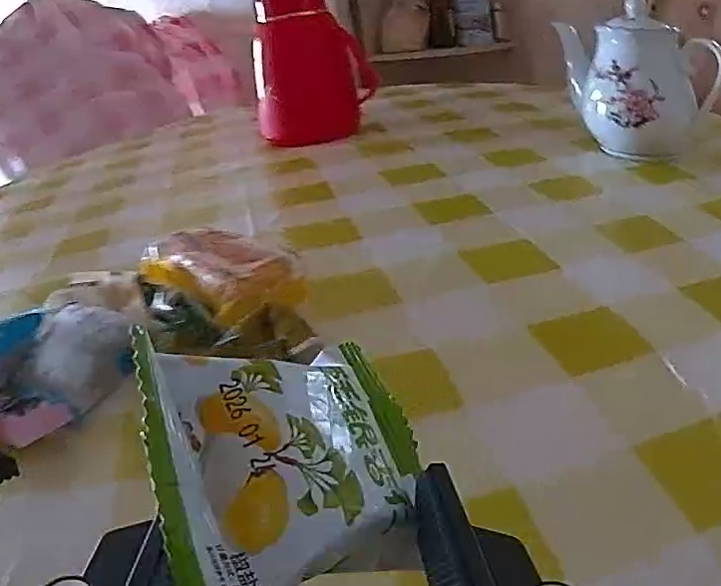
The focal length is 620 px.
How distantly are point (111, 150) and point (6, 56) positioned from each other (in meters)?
0.554

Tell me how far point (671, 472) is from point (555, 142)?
1.696 ft

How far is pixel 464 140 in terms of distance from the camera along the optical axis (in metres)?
0.711

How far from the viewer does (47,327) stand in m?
0.331

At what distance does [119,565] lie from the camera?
3.08 inches

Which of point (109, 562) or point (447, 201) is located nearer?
point (109, 562)

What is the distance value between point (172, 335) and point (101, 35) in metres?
1.260

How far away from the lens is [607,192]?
51.9cm

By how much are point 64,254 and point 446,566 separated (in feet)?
1.821

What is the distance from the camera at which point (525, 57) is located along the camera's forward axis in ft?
4.752

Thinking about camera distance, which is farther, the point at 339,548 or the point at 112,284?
the point at 112,284

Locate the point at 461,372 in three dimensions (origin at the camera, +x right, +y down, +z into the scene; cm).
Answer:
(5.2, 4.0, 31.2)

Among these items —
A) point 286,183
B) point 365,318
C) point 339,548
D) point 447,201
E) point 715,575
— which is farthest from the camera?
point 286,183

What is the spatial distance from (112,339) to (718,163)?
23.53 inches

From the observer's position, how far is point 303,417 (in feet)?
0.380

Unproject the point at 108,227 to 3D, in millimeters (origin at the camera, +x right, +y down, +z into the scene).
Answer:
(-258, -70, 596)

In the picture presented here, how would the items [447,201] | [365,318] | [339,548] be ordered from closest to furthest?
[339,548]
[365,318]
[447,201]

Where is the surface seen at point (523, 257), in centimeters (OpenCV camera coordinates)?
(11.3, -2.5, 41.9)

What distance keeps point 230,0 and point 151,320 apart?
130.9 centimetres

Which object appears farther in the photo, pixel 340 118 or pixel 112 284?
pixel 340 118

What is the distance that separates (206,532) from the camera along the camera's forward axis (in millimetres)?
85

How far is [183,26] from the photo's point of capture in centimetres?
145.5

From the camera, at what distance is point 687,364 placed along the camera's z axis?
29.0 centimetres
